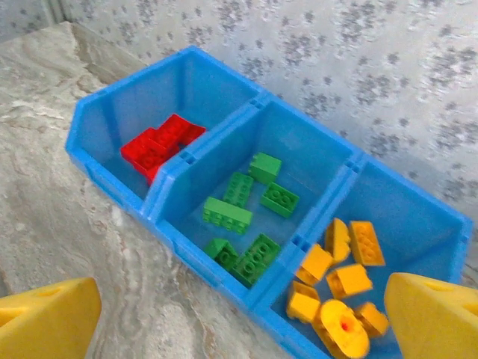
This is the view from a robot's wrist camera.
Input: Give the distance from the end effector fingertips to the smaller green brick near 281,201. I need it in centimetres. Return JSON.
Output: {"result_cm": 33}
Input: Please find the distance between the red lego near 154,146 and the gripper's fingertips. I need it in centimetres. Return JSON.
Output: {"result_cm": 36}
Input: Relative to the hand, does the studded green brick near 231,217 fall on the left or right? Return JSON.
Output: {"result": "left"}
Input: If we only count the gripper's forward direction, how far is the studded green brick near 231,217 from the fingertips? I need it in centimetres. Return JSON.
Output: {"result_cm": 26}
